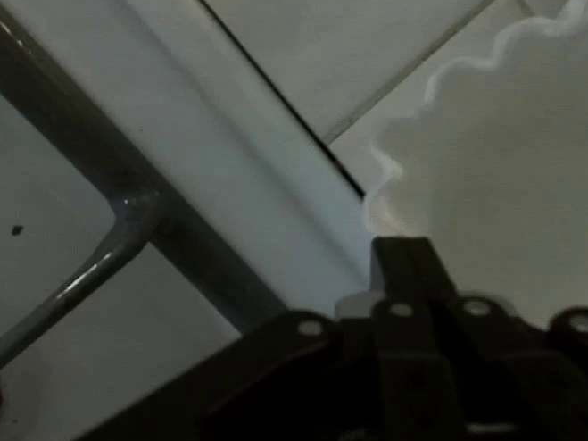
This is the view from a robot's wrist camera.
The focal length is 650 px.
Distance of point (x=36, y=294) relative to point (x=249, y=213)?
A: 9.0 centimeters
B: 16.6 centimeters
A: 9.0 centimeters
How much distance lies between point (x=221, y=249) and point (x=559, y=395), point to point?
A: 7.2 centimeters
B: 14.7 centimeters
B: 14.7 centimeters
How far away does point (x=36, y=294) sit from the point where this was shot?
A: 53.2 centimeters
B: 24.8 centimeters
B: 24.8 centimeters
